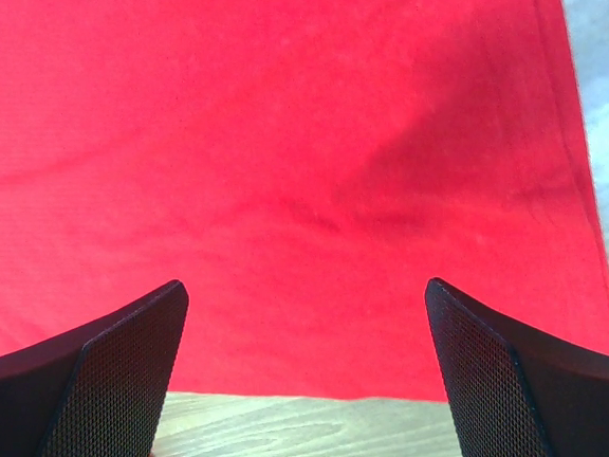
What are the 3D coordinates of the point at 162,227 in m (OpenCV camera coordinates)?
(-0.093, 0.000, 0.276)

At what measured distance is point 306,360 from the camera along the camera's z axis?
27.9cm

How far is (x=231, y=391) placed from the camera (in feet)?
1.060

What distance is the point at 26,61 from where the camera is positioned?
258 millimetres

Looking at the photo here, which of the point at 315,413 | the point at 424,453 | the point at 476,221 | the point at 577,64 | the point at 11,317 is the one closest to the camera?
the point at 577,64

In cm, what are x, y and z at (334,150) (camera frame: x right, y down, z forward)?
(1.5, -3.9, 20.9)

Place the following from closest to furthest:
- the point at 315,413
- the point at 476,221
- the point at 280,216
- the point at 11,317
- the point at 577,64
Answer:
the point at 577,64 < the point at 476,221 < the point at 280,216 < the point at 315,413 < the point at 11,317

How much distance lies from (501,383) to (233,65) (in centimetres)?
18.6

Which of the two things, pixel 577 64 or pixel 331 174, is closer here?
pixel 577 64

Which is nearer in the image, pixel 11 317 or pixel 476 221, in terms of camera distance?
pixel 476 221

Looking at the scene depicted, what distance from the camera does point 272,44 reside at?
19.9cm

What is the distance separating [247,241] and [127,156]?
9.2cm

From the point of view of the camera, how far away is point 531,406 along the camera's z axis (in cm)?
7.3

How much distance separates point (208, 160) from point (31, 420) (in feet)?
0.600

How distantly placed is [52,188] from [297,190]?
0.188m

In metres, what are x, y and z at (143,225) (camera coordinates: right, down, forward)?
(-0.108, -0.002, 0.281)

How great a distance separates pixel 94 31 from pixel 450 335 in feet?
0.784

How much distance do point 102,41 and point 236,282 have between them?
0.522ft

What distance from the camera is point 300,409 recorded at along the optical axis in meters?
0.303

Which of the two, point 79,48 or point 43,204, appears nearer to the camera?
point 79,48

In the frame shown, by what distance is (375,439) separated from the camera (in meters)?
0.288

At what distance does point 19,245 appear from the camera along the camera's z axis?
1.119 ft

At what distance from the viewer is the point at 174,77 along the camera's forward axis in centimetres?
22.5
